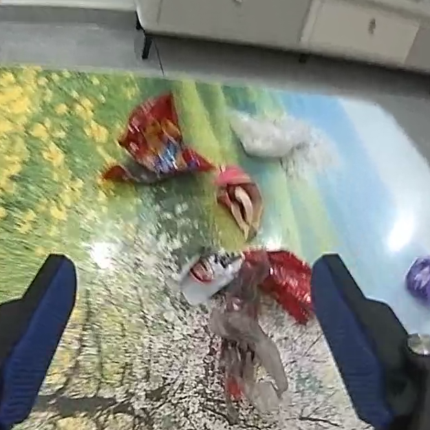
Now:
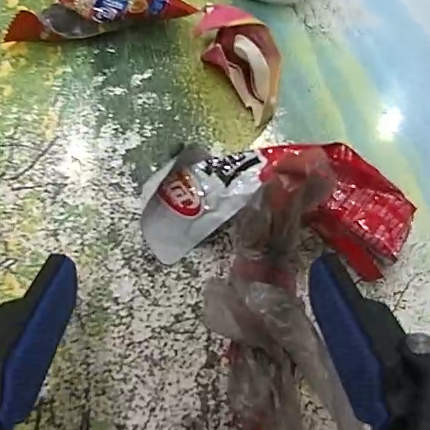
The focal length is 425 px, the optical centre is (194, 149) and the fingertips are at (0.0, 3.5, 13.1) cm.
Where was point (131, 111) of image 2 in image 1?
[176, 227]
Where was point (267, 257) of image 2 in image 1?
[243, 302]
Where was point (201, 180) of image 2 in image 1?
[212, 265]
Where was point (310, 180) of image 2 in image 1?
[261, 264]
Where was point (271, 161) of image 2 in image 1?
[247, 256]
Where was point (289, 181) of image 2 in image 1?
[250, 264]
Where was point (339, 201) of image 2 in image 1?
[285, 281]
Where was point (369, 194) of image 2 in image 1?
[302, 278]
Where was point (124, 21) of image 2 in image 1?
[172, 173]
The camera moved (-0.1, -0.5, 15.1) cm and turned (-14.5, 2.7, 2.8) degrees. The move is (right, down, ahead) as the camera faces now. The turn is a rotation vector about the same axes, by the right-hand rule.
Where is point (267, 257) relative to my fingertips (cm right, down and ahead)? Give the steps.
In image 1: (243, 302)
Lens distortion: too large to triangulate
Depth ≈ 12.9 cm
Right of the camera = (x - centre x) × depth / focal length = (267 - 194) × 12.9 / 425 = 2.2 cm
Down from the camera = (y - centre y) × depth / focal length = (257 - 149) × 12.9 / 425 = 3.3 cm
Offset = (right, down, depth) - fingertips = (2.2, 3.3, 12.9) - (0.0, 3.5, 13.1) = (2.2, -0.2, -0.2) cm
Between the fingers? maybe
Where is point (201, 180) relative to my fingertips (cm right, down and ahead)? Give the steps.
In image 1: (212, 265)
Lens distortion: too large to triangulate
Depth ≈ 14.9 cm
Right of the camera = (x - centre x) × depth / focal length = (201 - 194) × 14.9 / 425 = 0.2 cm
Down from the camera = (y - centre y) × depth / focal length = (180 - 149) × 14.9 / 425 = 1.1 cm
Offset = (right, down, depth) - fingertips = (0.2, 1.1, 14.9) - (0.0, 3.5, 13.1) = (0.2, -2.4, 1.8) cm
Between the fingers? no
